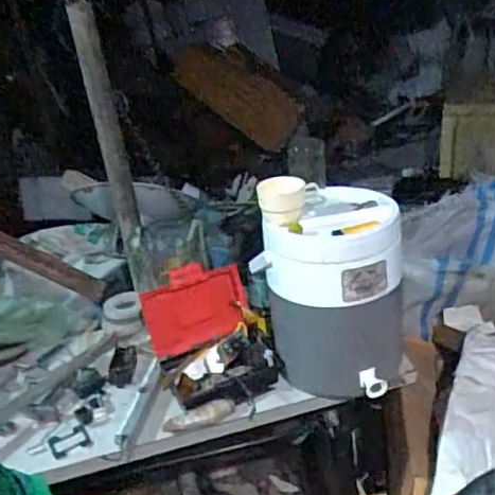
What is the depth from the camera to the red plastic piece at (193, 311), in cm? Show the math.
Edge pixels: (144, 324), (245, 291)
Real size parallel to the image plane ≈ 19.9 cm
Apparent size = √((245 - 144)² + (324 - 291)²) = 106 px
Focal length ≈ 610 px
Distance from the camera = focal length · real size / apparent size = 610 · 19.9 / 106 = 114.5 cm
